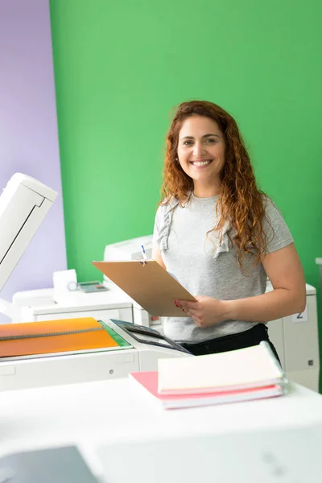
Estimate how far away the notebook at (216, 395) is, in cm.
117.3
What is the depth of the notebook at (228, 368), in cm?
123.4
